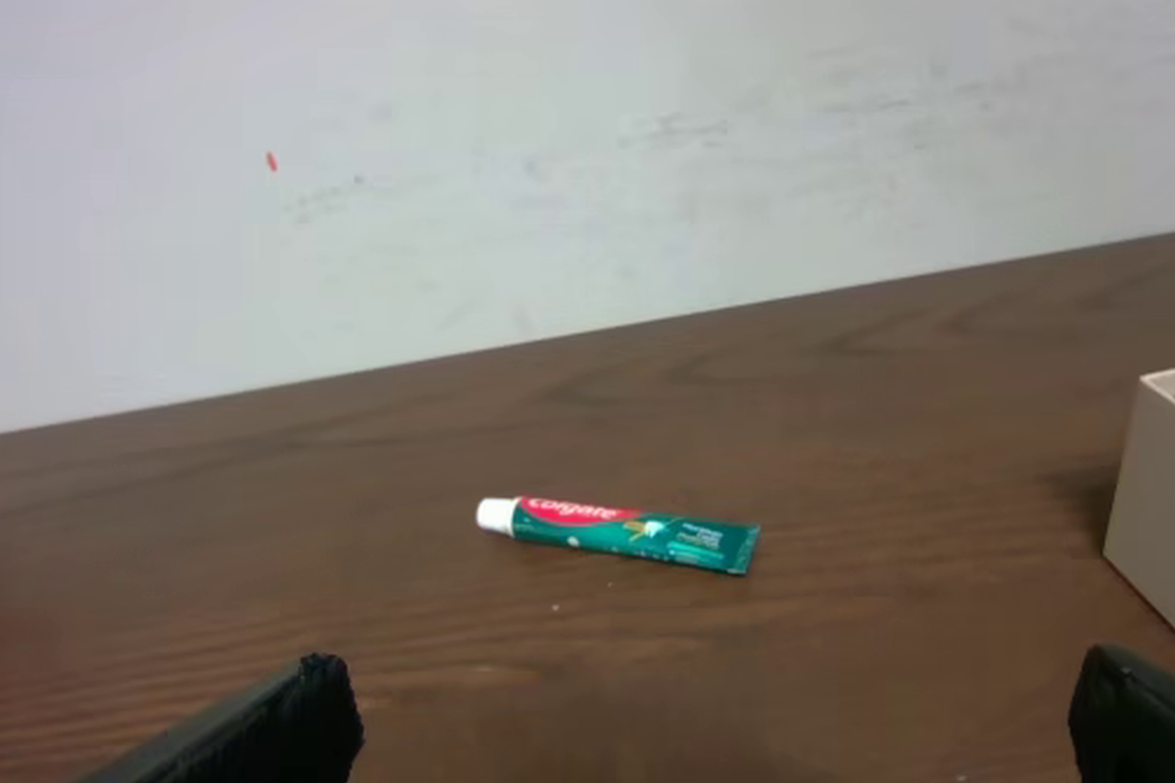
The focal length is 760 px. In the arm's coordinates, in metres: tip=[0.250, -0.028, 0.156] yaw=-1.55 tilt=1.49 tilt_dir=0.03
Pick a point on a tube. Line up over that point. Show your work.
Tube: at (698, 544)
Where the gripper would land: below the image
Error right in the image ≈ -0.015 m
Error up in the image ≈ 0.218 m
Image right, in the arm's axes = (cos(yaw), sin(yaw)) = (cos(-1.55), sin(-1.55)) = (0.021, -1.000)
Image up, in the arm's axes = (-sin(yaw), cos(yaw)) = (1.000, 0.021)
Move = error right · image right + error up · image up = -0.015 · (0.021, -1.000) + 0.218 · (1.000, 0.021) = (0.218, 0.020) m
New position = tip + move = (0.250, -0.028) + (0.218, 0.020) = (0.468, -0.008) m
Distance to move = √(0.218² + 0.020²) = 0.219 m
Already lined up (within 0.02 m)? 0.219 ≥ 0.02, so no
